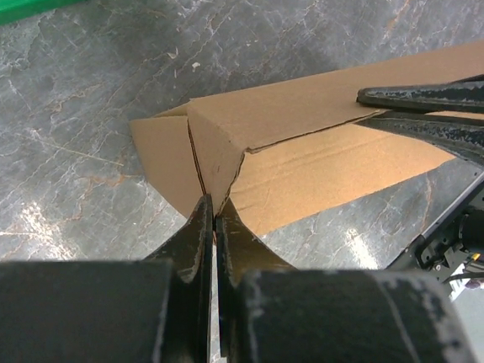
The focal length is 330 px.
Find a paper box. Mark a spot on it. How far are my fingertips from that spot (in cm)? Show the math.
Where the fingertips would meet: at (214, 204), depth ≈ 14.9 cm
Paper box: at (277, 139), depth ≈ 10.3 cm
Ahead = object depth - fingertip depth = 10.3 - 14.9 = -4.6 cm
Right of the fingertips ≈ 2.0 cm
Down from the fingertips ≈ -2.6 cm
Distance = sqrt(ahead^2 + right^2 + down^2) = sqrt((-4.6)^2 + 2.0^2 + (-2.6)^2) = 5.6 cm
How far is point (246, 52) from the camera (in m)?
0.353
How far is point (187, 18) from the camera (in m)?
0.327
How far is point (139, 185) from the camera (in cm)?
31.8
